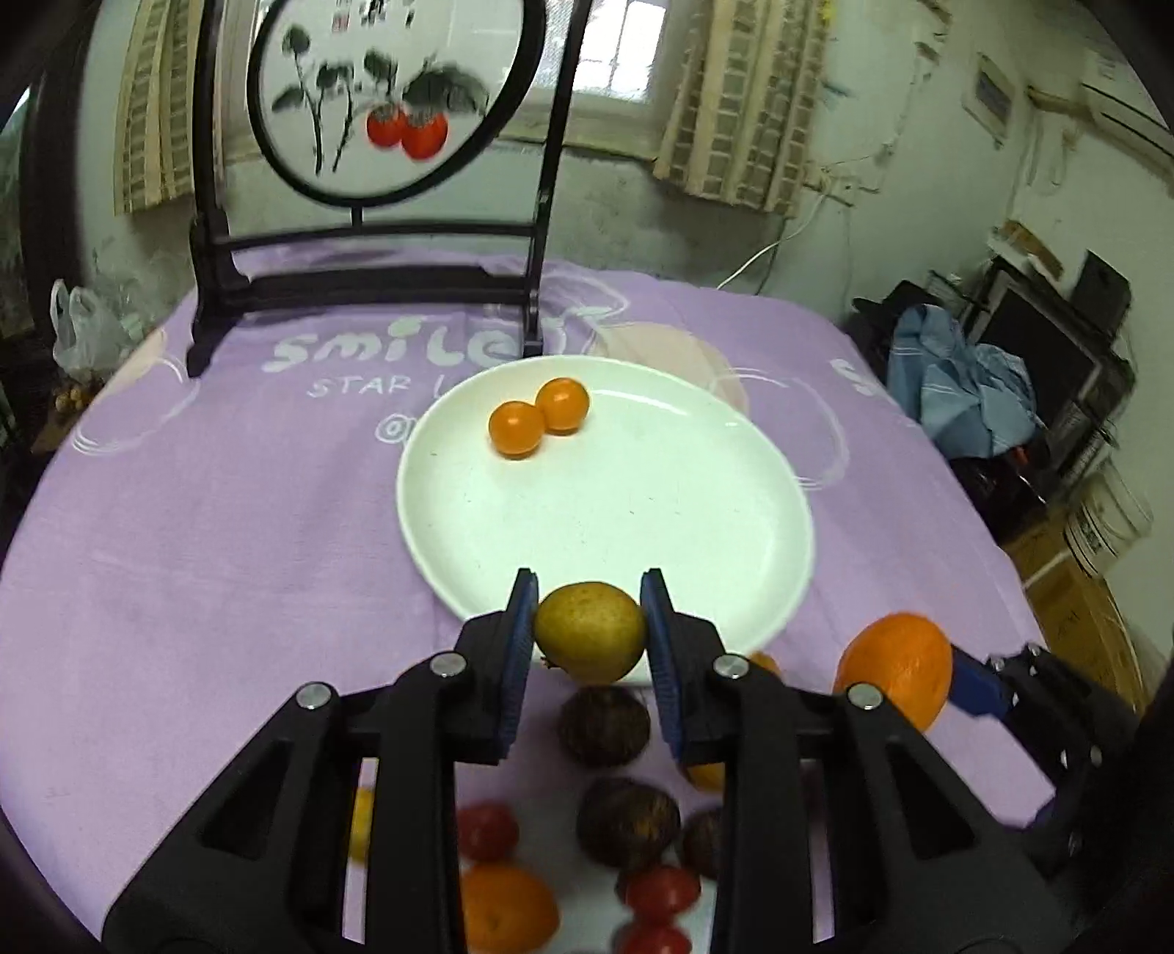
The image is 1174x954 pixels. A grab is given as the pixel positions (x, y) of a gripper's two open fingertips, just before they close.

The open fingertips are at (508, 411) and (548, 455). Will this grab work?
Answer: Yes

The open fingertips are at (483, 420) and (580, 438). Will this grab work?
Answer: Yes

